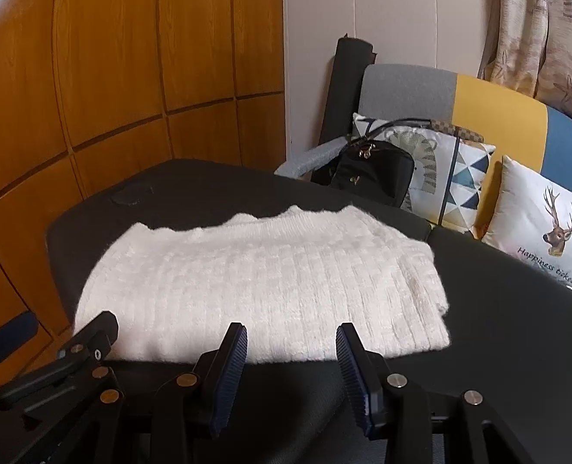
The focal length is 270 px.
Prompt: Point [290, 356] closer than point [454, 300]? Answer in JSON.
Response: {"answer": true}

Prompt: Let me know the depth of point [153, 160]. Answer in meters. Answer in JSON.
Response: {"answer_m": 0.920}

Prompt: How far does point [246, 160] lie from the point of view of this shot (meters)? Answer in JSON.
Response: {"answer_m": 1.366}

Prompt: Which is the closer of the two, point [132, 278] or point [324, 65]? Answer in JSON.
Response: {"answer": "point [132, 278]"}

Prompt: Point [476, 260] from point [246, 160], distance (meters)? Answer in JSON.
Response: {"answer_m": 1.212}

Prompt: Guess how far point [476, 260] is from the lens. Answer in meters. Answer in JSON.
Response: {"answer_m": 0.358}

